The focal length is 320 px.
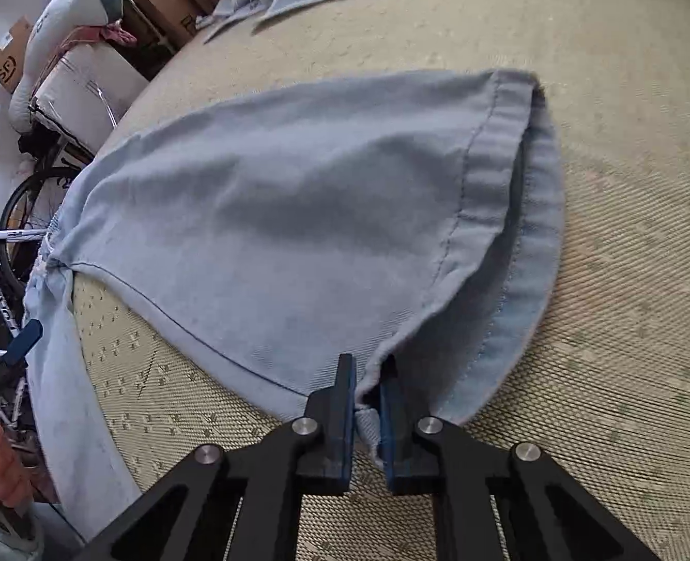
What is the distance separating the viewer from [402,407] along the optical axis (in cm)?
9.0

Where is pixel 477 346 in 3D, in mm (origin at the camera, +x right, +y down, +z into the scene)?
(60, 30, 134)

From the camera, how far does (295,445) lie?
0.074 m

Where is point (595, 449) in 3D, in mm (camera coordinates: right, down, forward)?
(112, 79, 96)

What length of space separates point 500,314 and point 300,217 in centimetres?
12.9

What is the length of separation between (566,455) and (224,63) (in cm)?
67.6

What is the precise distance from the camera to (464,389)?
0.128m

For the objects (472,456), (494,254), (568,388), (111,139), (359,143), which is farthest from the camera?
(111,139)

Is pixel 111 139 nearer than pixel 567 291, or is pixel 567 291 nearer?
pixel 567 291

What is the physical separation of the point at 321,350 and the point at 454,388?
0.225 feet

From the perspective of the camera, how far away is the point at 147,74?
0.935 meters

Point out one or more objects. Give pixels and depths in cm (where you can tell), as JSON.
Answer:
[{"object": "plush toy", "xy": [77, 11]}, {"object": "trousers", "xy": [294, 213], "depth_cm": 19.6}]

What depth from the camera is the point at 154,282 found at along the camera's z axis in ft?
0.788

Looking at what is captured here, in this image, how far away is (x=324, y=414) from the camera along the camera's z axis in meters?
0.089

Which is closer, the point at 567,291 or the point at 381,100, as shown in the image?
the point at 567,291

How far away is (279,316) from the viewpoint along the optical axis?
179mm

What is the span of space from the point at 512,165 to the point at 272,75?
329 mm

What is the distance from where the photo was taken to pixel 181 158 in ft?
0.916
